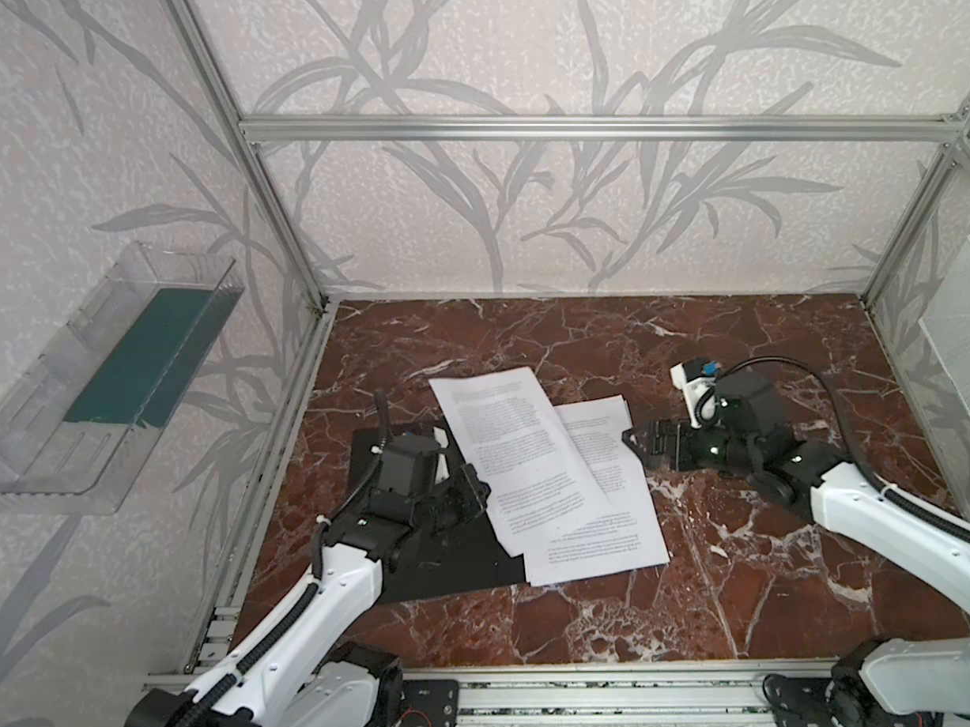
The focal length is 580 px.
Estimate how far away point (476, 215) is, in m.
1.120
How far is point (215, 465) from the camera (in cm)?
93.0
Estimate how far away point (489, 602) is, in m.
0.847
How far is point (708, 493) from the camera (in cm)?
96.0
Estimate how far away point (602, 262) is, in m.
1.217
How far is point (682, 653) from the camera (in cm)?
80.7
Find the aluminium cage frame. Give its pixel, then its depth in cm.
(226, 659), 45.5 cm
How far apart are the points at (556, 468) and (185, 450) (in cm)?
55.9
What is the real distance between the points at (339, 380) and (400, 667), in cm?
57.2
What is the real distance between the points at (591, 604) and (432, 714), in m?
0.250
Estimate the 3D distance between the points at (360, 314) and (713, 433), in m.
0.802
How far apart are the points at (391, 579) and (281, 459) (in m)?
0.519
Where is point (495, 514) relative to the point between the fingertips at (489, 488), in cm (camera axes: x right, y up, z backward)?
1.0, -3.2, 1.8
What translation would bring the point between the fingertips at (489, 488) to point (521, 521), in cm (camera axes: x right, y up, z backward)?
4.6, -5.1, -0.9
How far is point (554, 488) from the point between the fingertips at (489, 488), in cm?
11.8
